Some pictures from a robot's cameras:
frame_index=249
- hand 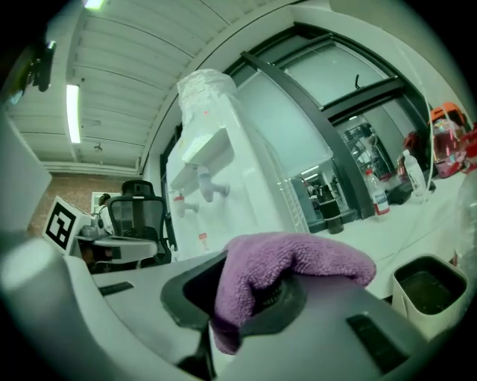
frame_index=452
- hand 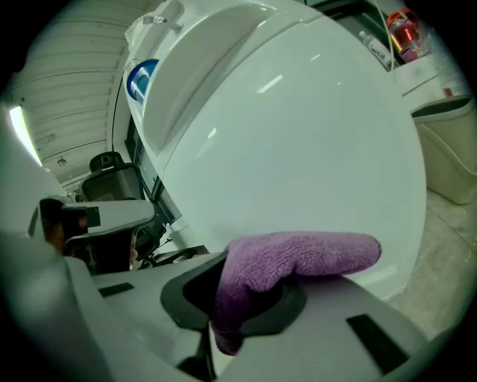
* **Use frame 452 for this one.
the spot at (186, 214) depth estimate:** 16.4 centimeters
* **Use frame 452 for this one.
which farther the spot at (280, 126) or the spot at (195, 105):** the spot at (195, 105)
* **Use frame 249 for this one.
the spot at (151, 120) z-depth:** 165.0 centimeters
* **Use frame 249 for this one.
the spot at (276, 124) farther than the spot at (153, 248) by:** 64.1 centimeters
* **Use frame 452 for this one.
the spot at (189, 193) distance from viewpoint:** 14.1 centimeters
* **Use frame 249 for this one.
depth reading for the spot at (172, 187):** 30.8 centimeters
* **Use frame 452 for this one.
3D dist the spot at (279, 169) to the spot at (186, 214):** 14.7 centimeters
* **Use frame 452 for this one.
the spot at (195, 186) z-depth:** 13.1 centimeters
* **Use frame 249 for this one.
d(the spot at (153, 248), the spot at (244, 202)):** 17.5 centimeters
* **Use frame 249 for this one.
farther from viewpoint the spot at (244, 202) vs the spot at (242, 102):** the spot at (242, 102)
